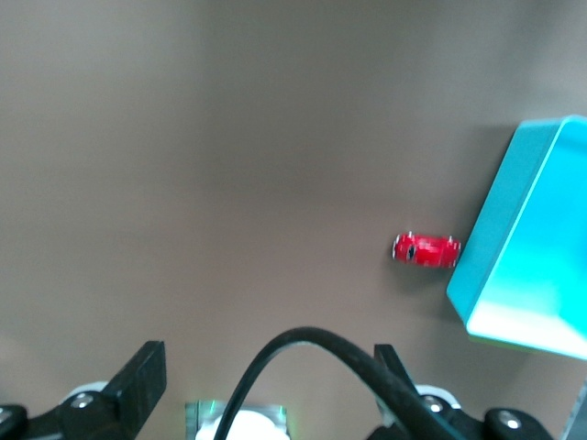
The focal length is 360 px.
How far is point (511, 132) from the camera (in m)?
0.452
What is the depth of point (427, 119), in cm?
44.6
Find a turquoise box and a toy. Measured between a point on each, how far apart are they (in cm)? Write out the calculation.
Turquoise box: at (499, 247), depth ≈ 41.3 cm
Toy: at (425, 250), depth ≈ 47.7 cm
Difference in the image plane ≈ 6.5 cm
Depth difference = 47.7 − 41.3 = 6.4 cm
Distance = √(difference in the image plane² + depth difference²) = √(6.5² + 6.4²) = 9.1 cm
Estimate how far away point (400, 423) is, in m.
0.076
